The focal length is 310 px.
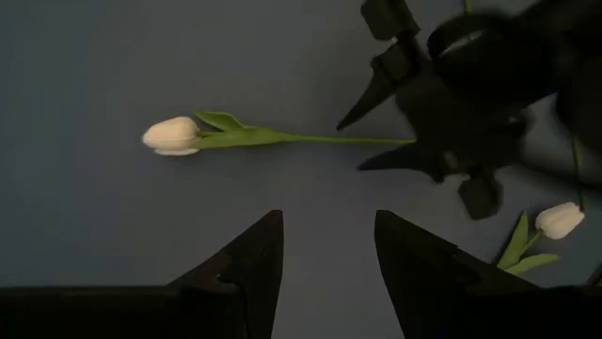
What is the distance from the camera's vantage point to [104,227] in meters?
0.275

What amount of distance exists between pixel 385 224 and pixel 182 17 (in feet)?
0.978

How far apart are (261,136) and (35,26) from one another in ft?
0.731

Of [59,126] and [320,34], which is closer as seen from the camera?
[59,126]

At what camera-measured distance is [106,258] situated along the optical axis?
27.5 centimetres

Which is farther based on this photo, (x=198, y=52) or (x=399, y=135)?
(x=399, y=135)

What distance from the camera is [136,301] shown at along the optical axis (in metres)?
0.035

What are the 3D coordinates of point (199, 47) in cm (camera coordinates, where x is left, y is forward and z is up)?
(10.1, 29.7, 12.2)

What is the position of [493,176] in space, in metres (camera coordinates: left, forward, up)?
(-0.139, 0.221, -0.003)

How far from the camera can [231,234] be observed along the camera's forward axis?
29.6 centimetres

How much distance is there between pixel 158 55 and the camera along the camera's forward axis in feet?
0.948

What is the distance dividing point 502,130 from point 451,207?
18.0 cm

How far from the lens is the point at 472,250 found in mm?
345

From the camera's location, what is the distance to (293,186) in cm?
30.9

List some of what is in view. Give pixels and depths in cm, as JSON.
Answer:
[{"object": "white tulip", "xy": [171, 134], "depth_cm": 25.8}]

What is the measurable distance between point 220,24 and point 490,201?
0.287 m

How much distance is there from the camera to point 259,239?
3.14 inches

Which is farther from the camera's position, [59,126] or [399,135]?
[399,135]
